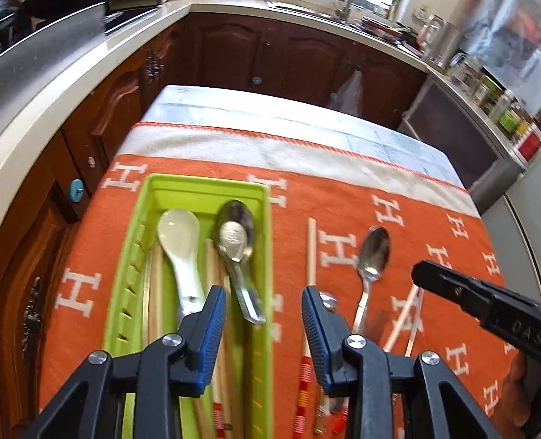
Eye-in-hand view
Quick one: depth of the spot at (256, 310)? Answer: 18.0 centimetres
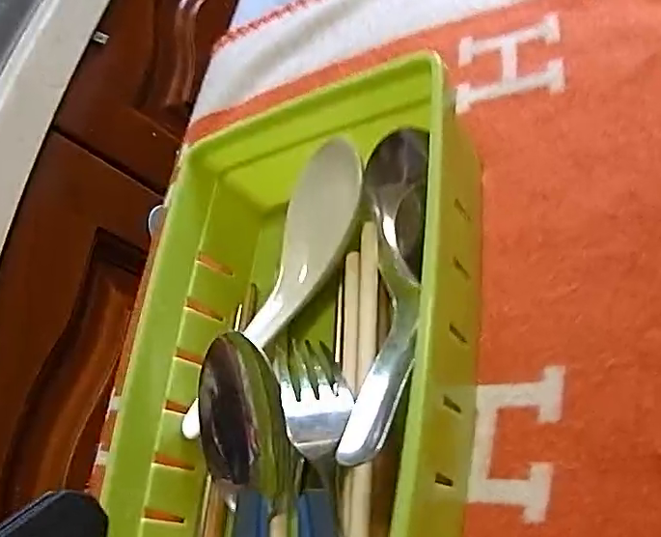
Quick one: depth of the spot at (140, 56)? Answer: 45.3 centimetres
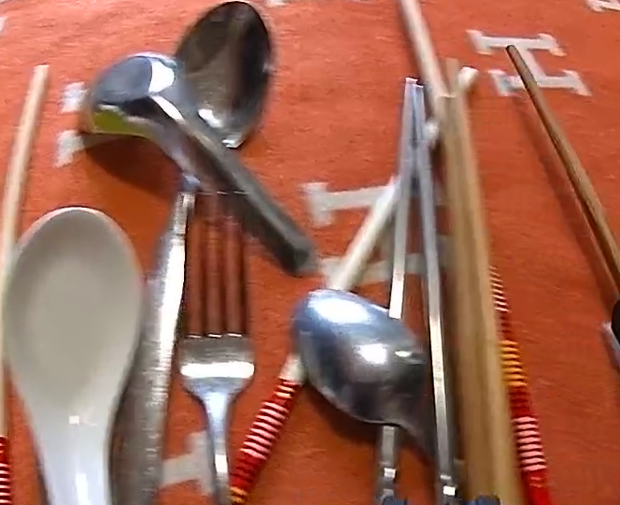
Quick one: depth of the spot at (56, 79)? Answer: 21.8 centimetres
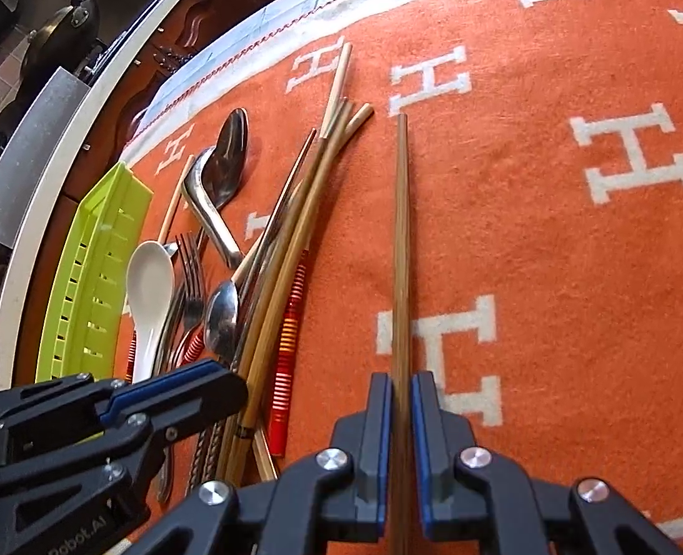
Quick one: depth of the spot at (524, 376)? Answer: 10.8 centimetres
